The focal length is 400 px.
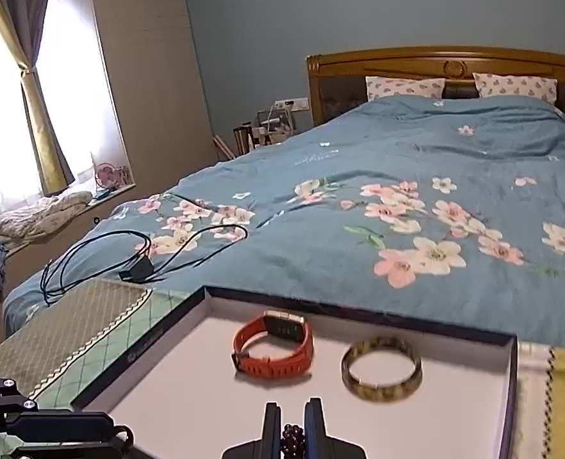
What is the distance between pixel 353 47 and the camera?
88.38 inches

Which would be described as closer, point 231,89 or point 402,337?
point 402,337

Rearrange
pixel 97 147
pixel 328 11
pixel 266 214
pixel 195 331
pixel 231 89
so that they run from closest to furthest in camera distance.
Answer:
pixel 195 331 → pixel 266 214 → pixel 328 11 → pixel 97 147 → pixel 231 89

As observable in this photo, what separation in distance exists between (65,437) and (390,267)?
464 mm

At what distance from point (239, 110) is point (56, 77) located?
1.362m

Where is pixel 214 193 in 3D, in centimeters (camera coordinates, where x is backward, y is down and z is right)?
(-123.2, -11.7, -21.1)

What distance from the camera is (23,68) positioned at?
2.026m

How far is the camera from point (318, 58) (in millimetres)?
2350

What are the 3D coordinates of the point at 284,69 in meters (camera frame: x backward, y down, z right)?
(-2.551, -1.110, 0.011)

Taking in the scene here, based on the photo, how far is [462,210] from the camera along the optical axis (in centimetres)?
75.6

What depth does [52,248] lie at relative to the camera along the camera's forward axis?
1.995m

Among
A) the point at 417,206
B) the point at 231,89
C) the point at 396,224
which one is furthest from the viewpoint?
the point at 231,89

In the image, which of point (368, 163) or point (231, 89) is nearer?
point (368, 163)

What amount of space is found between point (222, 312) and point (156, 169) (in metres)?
2.464

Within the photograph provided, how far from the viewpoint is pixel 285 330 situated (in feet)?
1.088

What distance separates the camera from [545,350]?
25.2cm

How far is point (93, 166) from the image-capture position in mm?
2611

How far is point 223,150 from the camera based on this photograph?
9.985ft

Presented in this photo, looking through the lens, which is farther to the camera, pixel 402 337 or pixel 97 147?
pixel 97 147

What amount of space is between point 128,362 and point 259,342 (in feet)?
0.392

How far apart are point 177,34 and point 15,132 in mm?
1343

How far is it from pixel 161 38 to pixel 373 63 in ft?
4.919

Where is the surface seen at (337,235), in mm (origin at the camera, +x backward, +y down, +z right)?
(-627, 9, 88)
